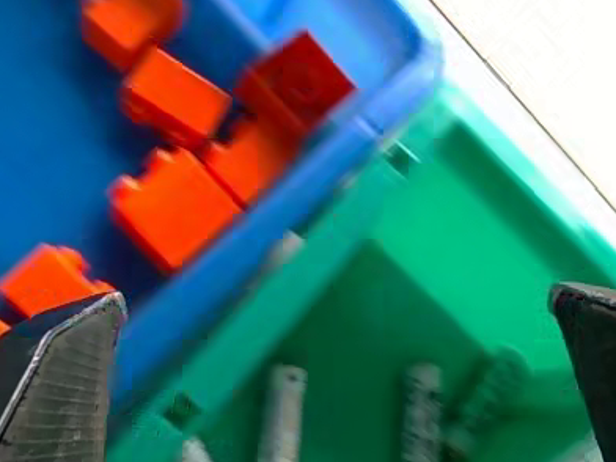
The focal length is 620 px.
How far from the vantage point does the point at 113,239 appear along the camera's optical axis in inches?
7.92

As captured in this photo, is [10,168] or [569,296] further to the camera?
[10,168]

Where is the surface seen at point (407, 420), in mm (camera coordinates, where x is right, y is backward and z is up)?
(36, -226, -70)

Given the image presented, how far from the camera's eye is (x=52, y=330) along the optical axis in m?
0.07

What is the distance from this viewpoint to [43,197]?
196 millimetres

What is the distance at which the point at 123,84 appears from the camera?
21.8 cm

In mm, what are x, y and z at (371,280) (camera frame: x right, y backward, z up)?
(24, -233, -19)

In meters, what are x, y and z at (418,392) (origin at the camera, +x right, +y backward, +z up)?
(0.041, -0.228, -0.059)

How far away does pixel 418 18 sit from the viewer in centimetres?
19.4

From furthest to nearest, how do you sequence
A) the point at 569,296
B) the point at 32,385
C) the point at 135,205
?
the point at 135,205 → the point at 569,296 → the point at 32,385

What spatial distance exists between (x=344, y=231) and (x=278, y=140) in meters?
0.06

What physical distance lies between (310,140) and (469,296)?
83 millimetres

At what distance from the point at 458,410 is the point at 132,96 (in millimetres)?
163

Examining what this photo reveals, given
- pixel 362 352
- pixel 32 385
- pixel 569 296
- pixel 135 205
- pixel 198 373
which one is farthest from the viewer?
pixel 362 352

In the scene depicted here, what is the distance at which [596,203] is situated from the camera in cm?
31.0

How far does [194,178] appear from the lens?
197mm

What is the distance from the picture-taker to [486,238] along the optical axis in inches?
8.14

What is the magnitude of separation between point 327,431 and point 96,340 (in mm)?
142

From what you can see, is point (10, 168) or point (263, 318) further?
point (10, 168)

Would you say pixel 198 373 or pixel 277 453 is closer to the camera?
pixel 198 373

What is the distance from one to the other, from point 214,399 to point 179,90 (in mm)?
115

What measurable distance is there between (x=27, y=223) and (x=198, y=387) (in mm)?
93

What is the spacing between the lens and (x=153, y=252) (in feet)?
0.63
